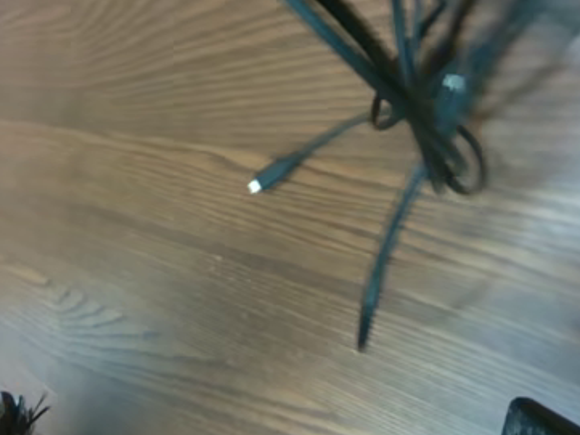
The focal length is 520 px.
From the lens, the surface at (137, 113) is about 45.5 centimeters away.
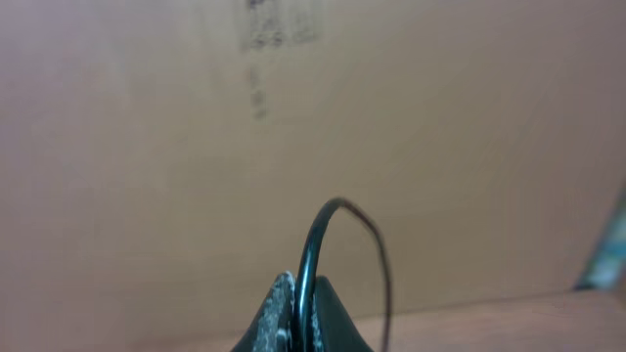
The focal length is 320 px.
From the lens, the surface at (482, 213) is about 59.3 centimeters away.
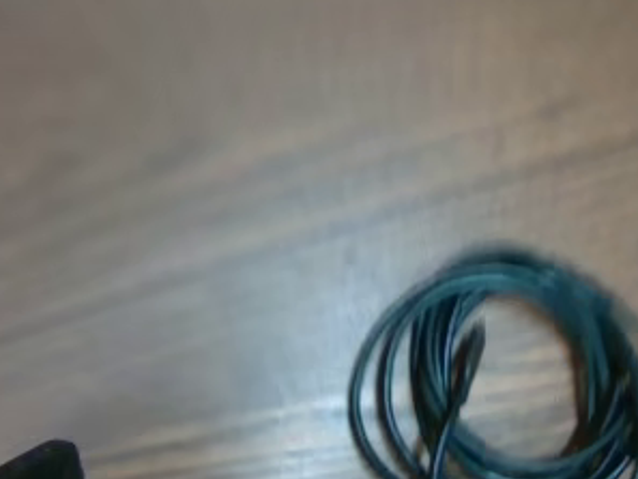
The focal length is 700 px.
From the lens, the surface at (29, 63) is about 32.1 centimeters away.
